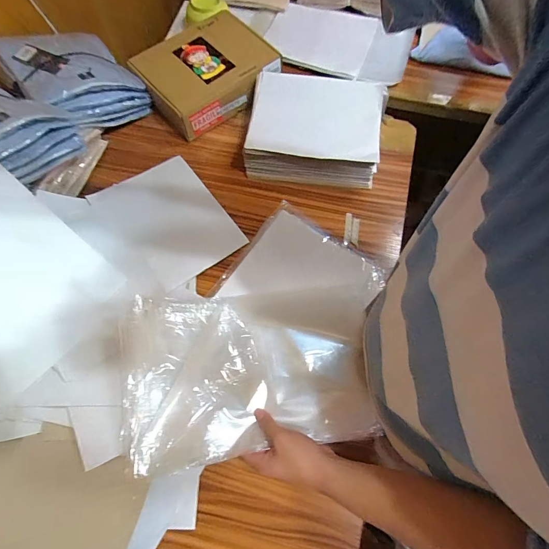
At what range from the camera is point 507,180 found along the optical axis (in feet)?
0.699

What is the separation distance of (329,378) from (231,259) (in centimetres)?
27.8

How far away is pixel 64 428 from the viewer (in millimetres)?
503

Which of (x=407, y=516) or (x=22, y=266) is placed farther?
(x=22, y=266)

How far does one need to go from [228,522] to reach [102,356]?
319mm

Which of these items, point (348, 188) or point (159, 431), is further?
point (348, 188)

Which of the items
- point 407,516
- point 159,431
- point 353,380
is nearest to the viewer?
point 407,516

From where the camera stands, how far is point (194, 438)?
18.26 inches

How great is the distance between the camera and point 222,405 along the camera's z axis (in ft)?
1.595

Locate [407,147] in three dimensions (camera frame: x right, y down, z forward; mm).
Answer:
(287, -272, 720)

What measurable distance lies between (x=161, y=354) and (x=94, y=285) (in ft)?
0.563

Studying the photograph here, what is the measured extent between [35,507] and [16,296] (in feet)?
0.945

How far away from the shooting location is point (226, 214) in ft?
2.194

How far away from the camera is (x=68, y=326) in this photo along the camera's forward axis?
21.20 inches

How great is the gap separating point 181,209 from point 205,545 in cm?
55.4

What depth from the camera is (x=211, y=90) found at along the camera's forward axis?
703mm

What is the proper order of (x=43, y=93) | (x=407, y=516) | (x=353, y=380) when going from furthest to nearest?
(x=43, y=93) > (x=353, y=380) > (x=407, y=516)

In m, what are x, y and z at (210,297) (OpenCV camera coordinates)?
(-0.111, 0.041, 0.580)

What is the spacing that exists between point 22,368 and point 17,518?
0.646ft

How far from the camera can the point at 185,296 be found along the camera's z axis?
0.583 meters

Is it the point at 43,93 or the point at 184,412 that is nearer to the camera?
the point at 184,412

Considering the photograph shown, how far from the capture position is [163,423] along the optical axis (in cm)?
46.8

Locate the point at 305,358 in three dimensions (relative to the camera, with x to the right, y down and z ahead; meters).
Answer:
(0.050, 0.136, 0.525)
